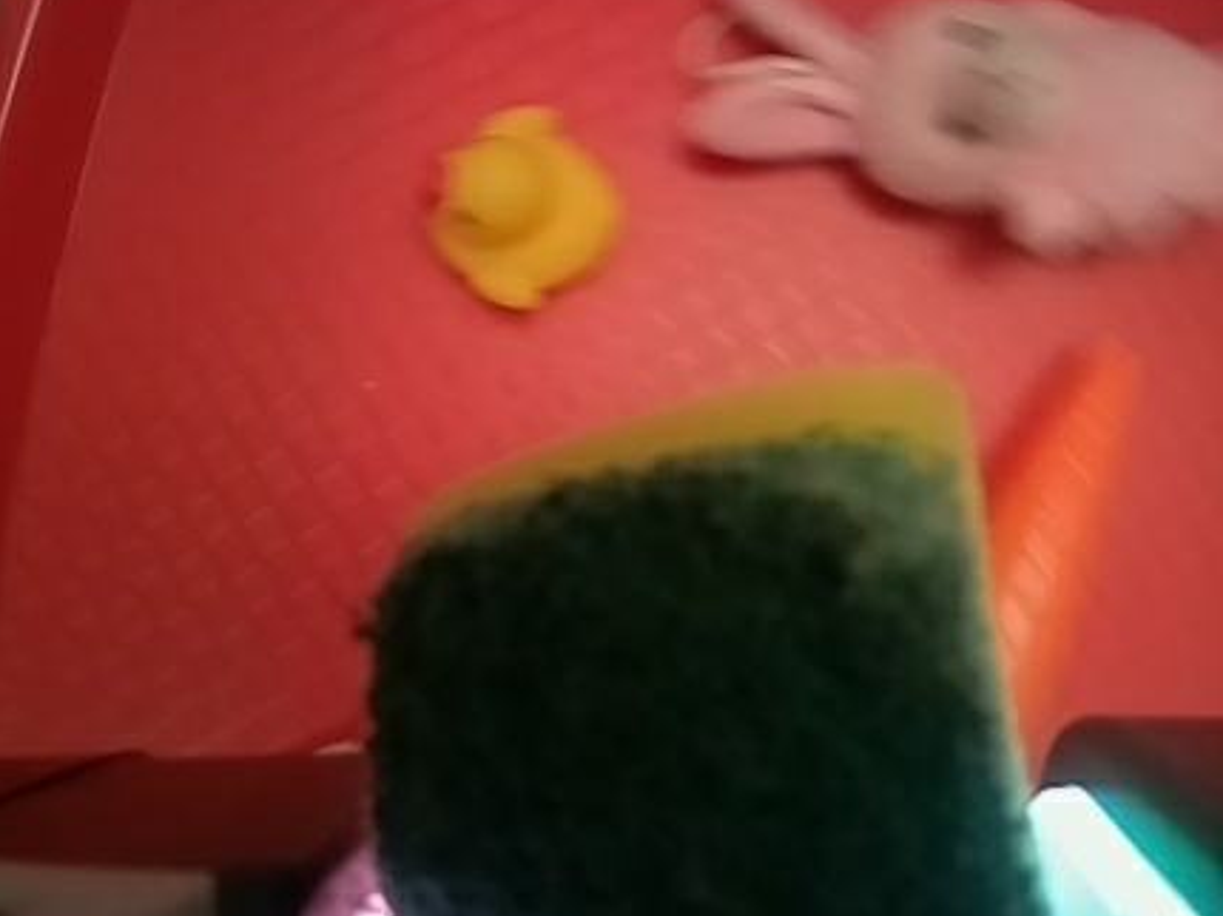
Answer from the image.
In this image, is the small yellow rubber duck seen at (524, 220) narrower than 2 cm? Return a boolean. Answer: False
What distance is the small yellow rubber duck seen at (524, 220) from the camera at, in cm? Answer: 17.2 cm
